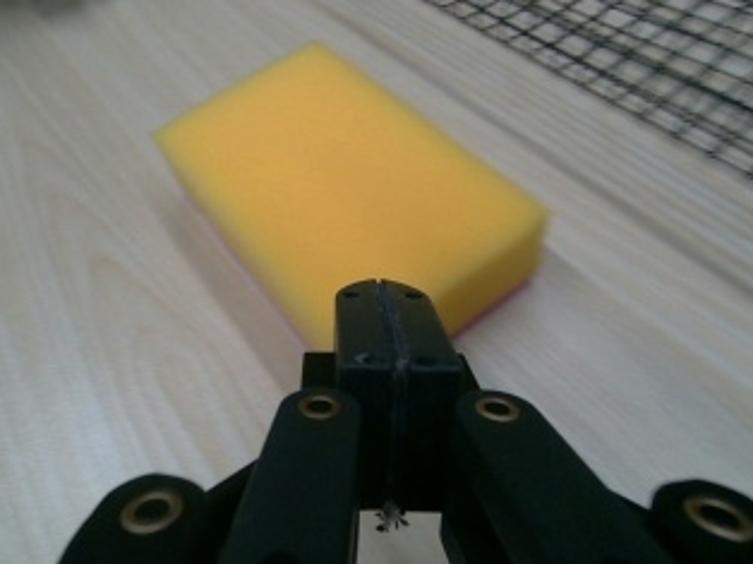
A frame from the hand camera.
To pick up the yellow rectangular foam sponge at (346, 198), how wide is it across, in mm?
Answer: 71
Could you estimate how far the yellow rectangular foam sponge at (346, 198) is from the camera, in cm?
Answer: 14.8
